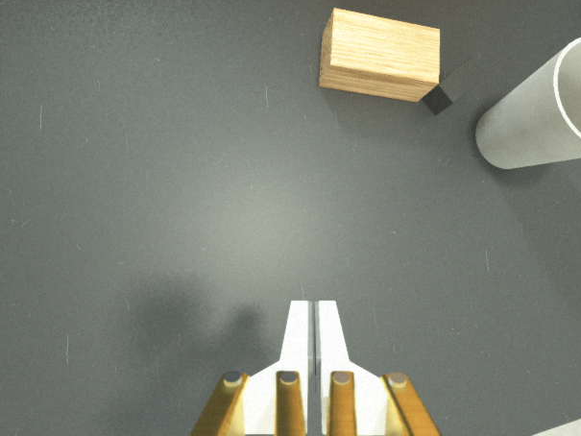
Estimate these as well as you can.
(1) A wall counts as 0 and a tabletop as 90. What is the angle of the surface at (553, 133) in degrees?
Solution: Roughly 7°.
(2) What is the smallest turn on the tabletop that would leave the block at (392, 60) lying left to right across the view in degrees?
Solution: Roughly 4°.
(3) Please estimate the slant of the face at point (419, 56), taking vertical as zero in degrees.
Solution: Roughly 90°.
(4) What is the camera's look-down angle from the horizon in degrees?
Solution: Roughly 79°.
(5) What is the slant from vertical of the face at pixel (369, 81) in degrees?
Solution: Roughly 0°.
